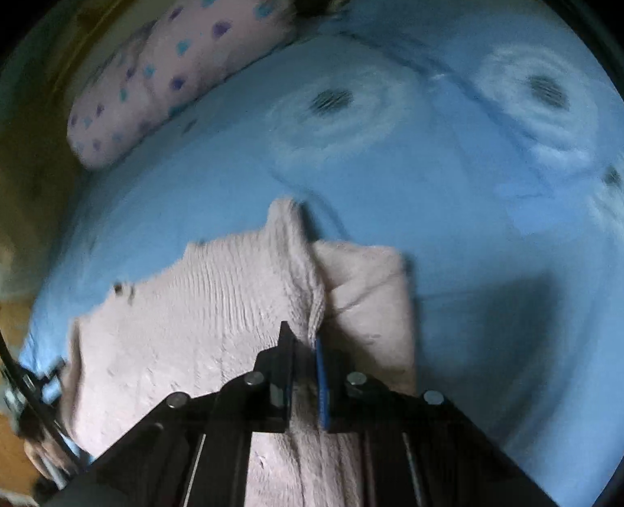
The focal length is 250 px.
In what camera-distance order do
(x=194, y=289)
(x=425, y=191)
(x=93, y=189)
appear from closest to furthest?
(x=425, y=191) < (x=194, y=289) < (x=93, y=189)

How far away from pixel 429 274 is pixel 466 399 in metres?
0.07

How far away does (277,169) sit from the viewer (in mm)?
226

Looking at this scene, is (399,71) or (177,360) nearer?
(177,360)

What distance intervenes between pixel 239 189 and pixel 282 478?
0.798 feet

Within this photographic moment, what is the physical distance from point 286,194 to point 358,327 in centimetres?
12.5

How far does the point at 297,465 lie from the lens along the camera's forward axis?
102 mm

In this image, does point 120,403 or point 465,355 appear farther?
point 120,403

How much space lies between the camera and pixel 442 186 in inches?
5.89

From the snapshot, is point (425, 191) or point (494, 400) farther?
point (425, 191)

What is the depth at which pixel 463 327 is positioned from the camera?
110mm

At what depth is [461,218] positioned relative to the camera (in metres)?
0.14

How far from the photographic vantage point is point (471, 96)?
15.8 cm

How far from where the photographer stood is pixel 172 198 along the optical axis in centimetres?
30.0

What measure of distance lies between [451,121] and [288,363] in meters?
0.22

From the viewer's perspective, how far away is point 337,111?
9.27 inches

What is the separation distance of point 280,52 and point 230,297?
0.61 m

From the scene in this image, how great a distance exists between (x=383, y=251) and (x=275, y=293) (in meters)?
0.07

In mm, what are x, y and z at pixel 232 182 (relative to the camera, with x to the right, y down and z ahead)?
(-83, -76, 248)

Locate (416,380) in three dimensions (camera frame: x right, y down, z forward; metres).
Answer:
(0.055, 0.064, 0.108)

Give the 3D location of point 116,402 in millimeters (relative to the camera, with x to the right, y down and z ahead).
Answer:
(-215, 163, 174)

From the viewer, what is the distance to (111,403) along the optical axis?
175 millimetres

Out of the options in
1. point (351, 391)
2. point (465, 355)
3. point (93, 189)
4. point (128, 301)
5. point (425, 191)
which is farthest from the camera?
point (93, 189)
